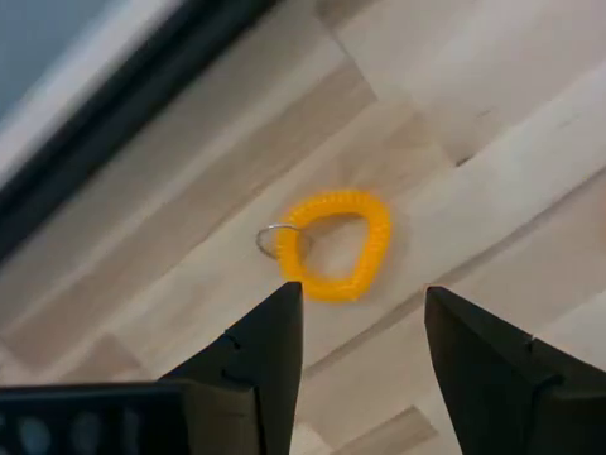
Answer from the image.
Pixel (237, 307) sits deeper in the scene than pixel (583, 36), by 5 cm.
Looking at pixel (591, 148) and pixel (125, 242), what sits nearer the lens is pixel (591, 148).
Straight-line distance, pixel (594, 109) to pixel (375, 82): 9 cm.
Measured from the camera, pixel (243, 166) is 18 cm away.
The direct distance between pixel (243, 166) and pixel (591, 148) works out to 15 cm.
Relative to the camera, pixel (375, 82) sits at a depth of 17 cm.
